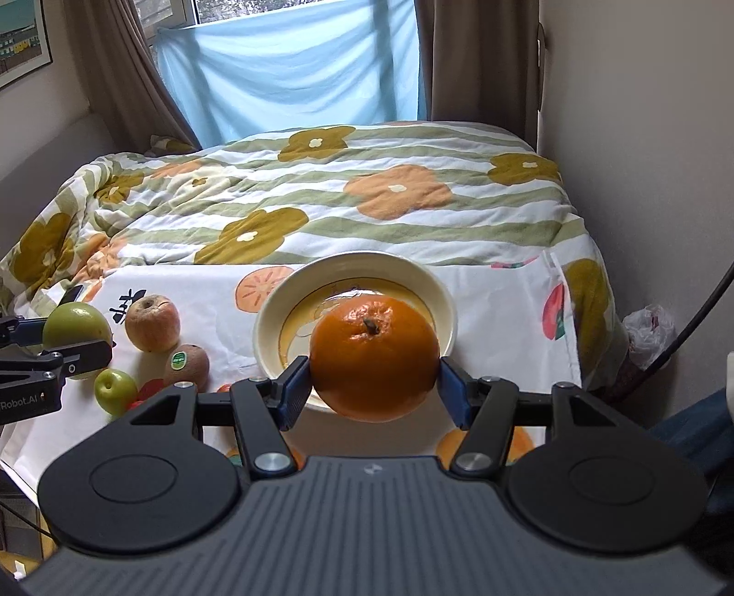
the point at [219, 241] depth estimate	834 mm
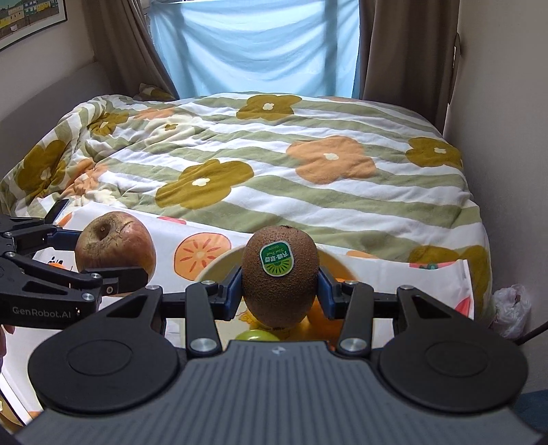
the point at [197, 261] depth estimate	334 mm
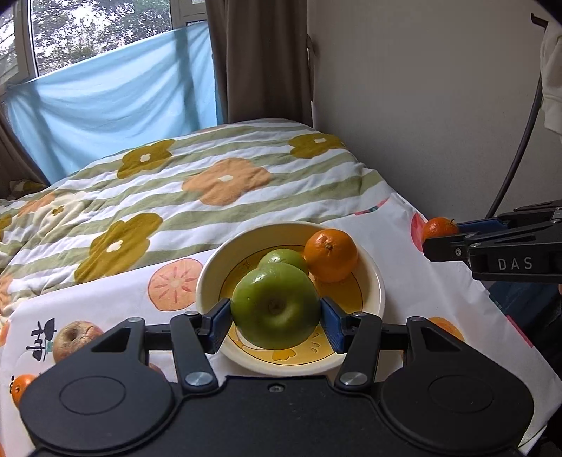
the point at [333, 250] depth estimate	274 mm
